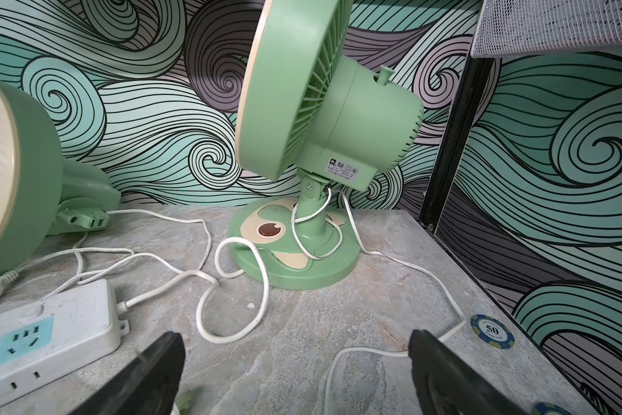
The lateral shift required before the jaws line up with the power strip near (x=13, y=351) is 9.9 inches to the left.
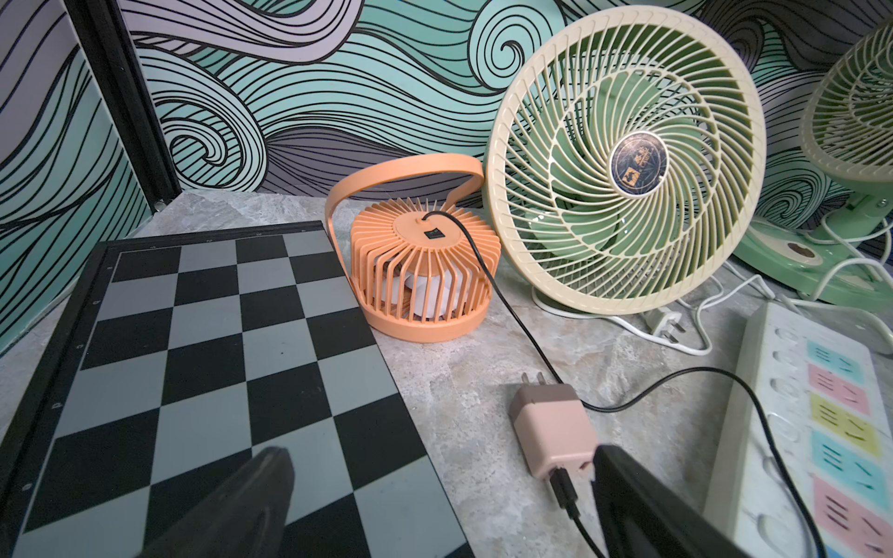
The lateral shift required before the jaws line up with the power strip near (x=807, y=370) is 11.4 inches to the right.
